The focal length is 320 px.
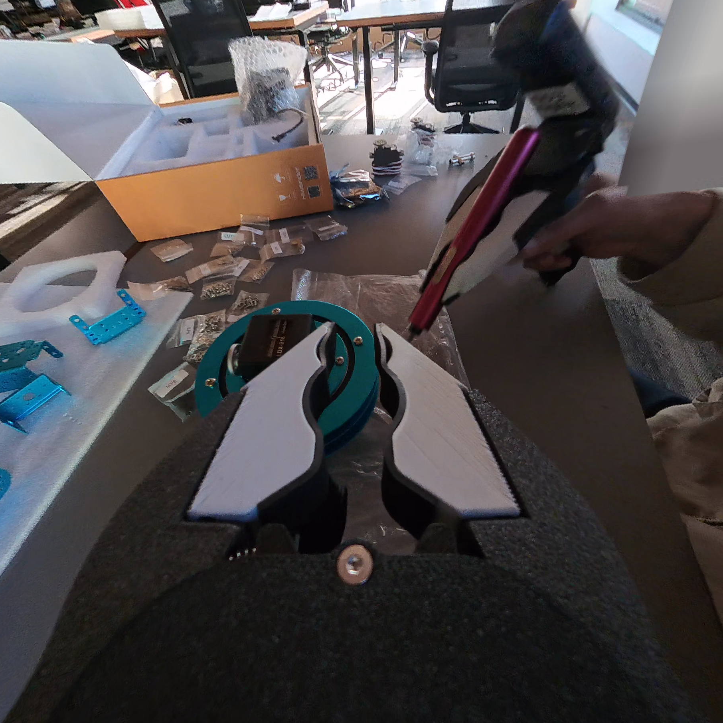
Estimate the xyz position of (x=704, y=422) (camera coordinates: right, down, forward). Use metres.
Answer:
(0.280, 0.050, 0.266)

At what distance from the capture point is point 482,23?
5.250 feet

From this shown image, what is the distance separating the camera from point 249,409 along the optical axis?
8.7 centimetres

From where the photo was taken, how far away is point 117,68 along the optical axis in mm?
541

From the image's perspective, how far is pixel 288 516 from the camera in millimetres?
68

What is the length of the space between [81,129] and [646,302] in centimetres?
183.6

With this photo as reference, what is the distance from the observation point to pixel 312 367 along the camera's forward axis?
0.339ft

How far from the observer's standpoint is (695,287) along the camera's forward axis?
271 millimetres

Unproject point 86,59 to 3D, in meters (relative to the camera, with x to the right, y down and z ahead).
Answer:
(-0.462, -0.506, 0.528)

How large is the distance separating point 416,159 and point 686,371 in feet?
4.146

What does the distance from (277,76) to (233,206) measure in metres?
0.289

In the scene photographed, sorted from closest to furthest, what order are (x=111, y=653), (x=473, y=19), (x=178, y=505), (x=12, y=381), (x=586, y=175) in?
(x=111, y=653) → (x=178, y=505) → (x=586, y=175) → (x=12, y=381) → (x=473, y=19)

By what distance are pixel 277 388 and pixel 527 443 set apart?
68 millimetres

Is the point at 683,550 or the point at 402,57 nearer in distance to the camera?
the point at 683,550

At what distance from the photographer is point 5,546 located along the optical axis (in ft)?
0.725

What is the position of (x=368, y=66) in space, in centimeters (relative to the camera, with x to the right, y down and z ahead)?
(3.9, -195.5, 210.2)

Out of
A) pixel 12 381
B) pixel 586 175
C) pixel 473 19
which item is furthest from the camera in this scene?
pixel 473 19

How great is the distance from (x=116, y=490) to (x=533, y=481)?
0.954 feet

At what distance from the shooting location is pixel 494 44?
20.6cm

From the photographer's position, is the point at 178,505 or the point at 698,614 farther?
the point at 698,614

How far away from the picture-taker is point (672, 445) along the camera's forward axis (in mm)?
272

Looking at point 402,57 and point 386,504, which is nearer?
point 386,504
